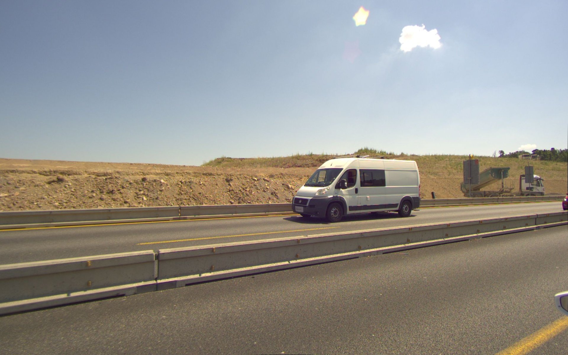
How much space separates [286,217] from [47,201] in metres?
11.0

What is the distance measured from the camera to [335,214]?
40.5 feet

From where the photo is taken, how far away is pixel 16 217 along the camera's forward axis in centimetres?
857

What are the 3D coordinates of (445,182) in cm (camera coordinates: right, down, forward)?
(3527, 57, 6435)

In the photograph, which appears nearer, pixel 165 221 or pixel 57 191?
pixel 165 221

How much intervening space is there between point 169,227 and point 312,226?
433 centimetres

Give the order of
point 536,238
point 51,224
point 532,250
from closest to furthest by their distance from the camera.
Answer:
point 532,250 → point 536,238 → point 51,224

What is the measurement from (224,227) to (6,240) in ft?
16.4

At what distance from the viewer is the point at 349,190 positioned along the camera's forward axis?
1124 cm

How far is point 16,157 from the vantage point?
31312mm

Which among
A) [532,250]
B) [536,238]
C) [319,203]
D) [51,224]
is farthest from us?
[319,203]

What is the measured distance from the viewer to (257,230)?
835 cm

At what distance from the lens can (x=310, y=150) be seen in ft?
215

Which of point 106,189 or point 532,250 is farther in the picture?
point 106,189

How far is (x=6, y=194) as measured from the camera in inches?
496

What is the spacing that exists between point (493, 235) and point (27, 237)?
11.9m

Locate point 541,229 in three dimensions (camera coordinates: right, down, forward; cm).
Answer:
(800, 150, 913)

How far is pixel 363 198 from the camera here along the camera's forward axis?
11594mm

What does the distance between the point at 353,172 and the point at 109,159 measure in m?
34.6

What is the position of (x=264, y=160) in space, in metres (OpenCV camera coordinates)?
(-4.64, -4.00, 62.57)

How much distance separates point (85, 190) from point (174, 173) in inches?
947

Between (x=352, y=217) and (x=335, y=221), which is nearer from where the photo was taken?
(x=335, y=221)

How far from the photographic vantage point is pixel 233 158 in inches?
2811
